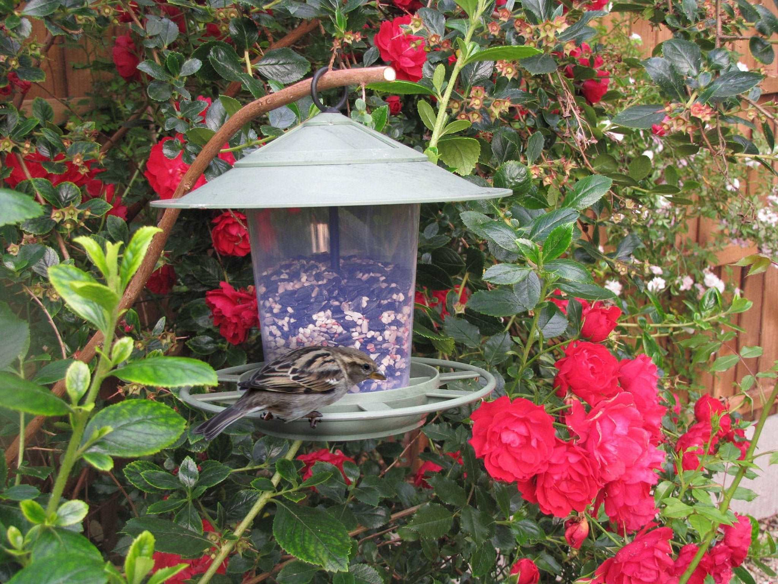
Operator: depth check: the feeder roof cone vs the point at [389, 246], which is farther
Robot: The point at [389, 246], it's more distant.
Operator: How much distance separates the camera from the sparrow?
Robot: I'd say 80.2 cm.
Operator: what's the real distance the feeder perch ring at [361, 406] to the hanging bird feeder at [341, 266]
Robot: I get 11.1 cm.
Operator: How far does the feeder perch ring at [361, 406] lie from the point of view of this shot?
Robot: Estimated at 84.3 cm.
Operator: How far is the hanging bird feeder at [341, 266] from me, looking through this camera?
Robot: Around 87.8 cm.
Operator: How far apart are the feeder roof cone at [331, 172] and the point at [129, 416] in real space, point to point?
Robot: Around 25.1 cm.
